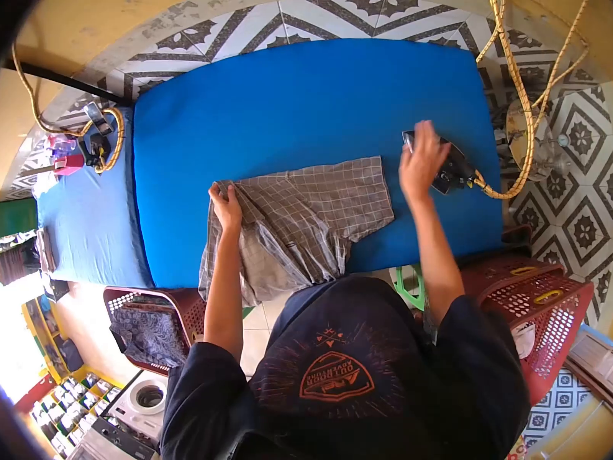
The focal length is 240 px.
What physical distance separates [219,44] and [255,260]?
2.020 ft

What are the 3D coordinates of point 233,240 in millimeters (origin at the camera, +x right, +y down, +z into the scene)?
(-156, 23, 492)

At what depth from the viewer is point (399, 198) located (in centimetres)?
58.0

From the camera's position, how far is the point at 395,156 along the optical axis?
573 millimetres

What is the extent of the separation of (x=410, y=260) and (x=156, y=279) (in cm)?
78.1

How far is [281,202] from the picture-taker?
1.959ft

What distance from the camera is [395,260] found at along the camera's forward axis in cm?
51.9

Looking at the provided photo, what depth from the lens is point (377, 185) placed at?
582mm

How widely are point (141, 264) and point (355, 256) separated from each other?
71.3 centimetres

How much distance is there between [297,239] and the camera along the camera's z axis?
60.7cm

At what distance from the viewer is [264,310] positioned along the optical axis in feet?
4.83

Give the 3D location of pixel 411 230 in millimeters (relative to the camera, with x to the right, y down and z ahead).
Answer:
(248, 2, 524)

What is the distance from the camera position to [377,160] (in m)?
0.56

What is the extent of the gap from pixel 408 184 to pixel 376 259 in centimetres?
20.0

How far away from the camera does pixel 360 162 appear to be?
567 millimetres

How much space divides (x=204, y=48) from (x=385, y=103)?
54.1cm

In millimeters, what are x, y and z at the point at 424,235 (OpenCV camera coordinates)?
(231, 11, 424)

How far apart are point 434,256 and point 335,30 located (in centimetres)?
64.7
